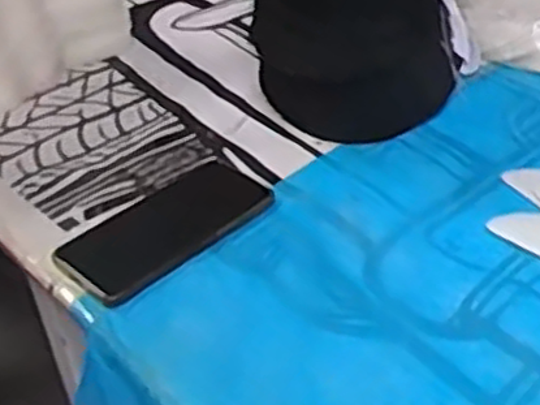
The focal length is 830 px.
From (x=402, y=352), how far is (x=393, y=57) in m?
0.270

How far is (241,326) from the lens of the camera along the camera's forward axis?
1.899ft

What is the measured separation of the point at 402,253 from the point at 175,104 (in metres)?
0.301

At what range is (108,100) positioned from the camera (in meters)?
0.844

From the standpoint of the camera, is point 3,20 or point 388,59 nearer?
point 388,59

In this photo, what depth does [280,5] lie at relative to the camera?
70.2 centimetres

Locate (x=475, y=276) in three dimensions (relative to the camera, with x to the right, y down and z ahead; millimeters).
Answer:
(152, 55, 601)

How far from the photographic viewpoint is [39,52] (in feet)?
2.829

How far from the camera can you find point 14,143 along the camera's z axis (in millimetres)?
794

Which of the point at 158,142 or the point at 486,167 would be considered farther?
the point at 158,142

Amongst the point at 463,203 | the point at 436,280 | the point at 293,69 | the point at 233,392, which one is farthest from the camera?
the point at 293,69

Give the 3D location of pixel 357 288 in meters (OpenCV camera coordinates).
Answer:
(0.063, 0.062, 0.592)

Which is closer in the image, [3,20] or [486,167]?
[486,167]

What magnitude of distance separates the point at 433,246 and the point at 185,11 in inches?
20.36

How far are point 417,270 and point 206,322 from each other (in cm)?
15.9

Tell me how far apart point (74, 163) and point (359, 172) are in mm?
254

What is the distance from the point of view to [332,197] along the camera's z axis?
2.210ft

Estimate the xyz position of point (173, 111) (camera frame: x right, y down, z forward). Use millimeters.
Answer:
(-91, -87, 807)

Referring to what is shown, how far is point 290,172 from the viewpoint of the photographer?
2.380 ft

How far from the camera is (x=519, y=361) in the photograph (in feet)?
1.753

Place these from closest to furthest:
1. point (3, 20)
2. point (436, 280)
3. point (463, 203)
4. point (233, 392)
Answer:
1. point (233, 392)
2. point (436, 280)
3. point (463, 203)
4. point (3, 20)

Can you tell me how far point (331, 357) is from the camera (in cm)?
54.8

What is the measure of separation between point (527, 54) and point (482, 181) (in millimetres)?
199
